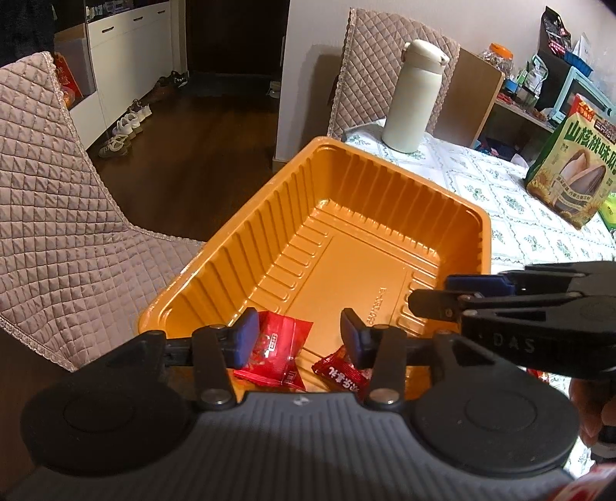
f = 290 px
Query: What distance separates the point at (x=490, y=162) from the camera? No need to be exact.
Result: Close to 0.48 m.
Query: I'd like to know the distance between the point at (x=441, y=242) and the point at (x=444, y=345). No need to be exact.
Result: ~0.25 m
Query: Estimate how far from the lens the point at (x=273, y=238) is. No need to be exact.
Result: The point at (x=273, y=238) sits about 0.26 m away.
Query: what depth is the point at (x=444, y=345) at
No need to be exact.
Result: Estimated at 0.08 m.
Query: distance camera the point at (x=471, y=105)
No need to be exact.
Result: Its depth is about 0.85 m.
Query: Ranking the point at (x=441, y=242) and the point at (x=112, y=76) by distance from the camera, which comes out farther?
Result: That would be the point at (x=112, y=76).
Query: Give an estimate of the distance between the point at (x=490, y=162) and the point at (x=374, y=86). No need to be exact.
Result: About 0.61 m apart.
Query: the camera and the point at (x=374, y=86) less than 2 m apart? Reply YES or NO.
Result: YES
